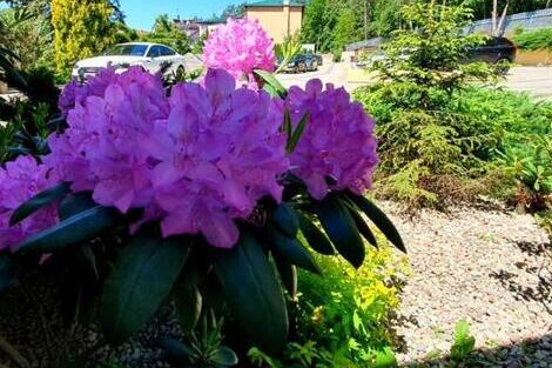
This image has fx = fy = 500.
<question>From this photo, how wide is the purple rhododendron flower at [216, 158]? Round it.</question>
<answer>Maybe 5 inches.</answer>
<question>How far does the camera sit from the purple rhododendron flower at [216, 158]? Round it.</question>
<answer>Estimated at 17 inches.</answer>
<question>How long is the pink flower cluster at [175, 151] in actual size? Round it.</question>
<answer>8 inches end to end.</answer>
